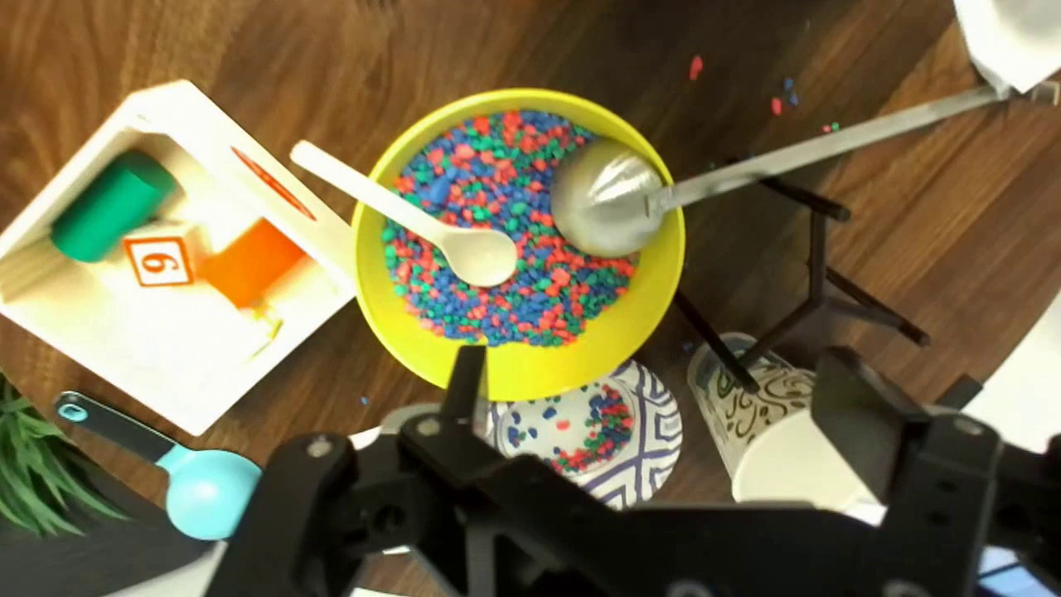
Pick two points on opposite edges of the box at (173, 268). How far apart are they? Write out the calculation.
Physical size ≈ 14.4 cm
Edge pixels: (86, 366), (273, 158)
Size in pixels = sqrt((273 - 86)^2 + (366 - 158)^2) = 280 px
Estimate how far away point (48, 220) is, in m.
0.30
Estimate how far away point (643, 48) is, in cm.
34.7
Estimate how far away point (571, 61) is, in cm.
34.5
